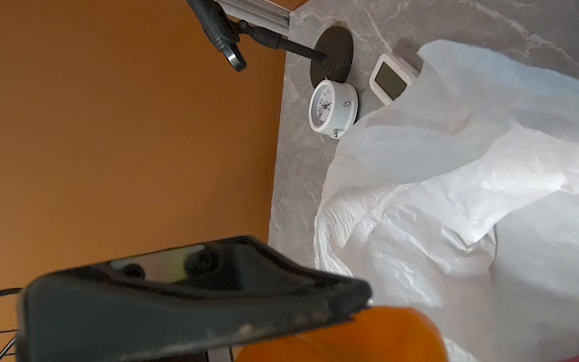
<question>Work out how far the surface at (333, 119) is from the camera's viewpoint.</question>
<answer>It's about 0.560 metres away.</answer>
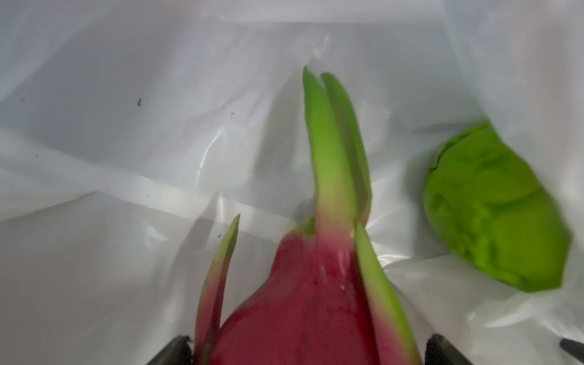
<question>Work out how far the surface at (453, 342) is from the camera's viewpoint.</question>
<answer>It's about 0.133 metres away.</answer>
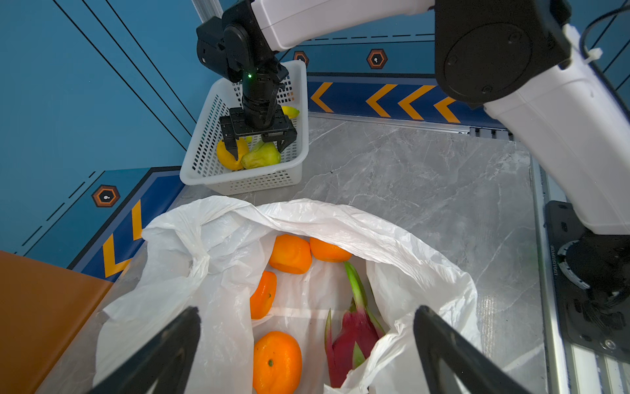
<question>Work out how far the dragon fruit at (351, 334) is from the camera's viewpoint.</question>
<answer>It's about 0.273 metres away.</answer>
